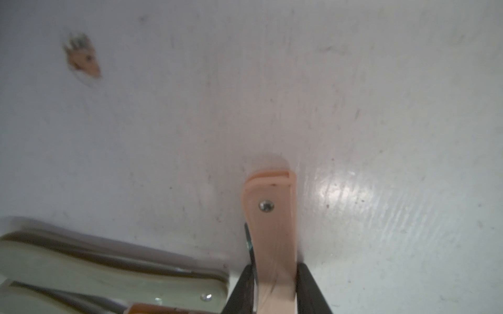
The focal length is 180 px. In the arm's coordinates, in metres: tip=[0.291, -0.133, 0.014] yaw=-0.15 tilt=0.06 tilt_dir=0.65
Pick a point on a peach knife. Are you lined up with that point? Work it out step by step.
Peach knife: pixel (272, 238)
Where the gripper would land: (261, 263)
Offset right in the picture ≈ 0.004 m
Offset up in the picture ≈ 0.029 m
Picture right, in the arm's axes = (cos(yaw), sin(yaw)) = (cos(-0.15), sin(-0.15)) = (0.989, -0.149)
Picture up, in the arm's axes = (-sin(yaw), cos(yaw)) = (0.149, 0.989)
Move = offset right × picture right + offset up × picture up = 0.004 × (0.989, -0.149) + 0.029 × (0.149, 0.989) = (0.008, 0.028) m
Goal = tip + move = (0.291, -0.133) + (0.008, 0.028) = (0.299, -0.105) m
Length of the move = √(0.008² + 0.028²) = 0.029 m
Lined up (within 0.02 m)? 0.029 ≥ 0.02, so no
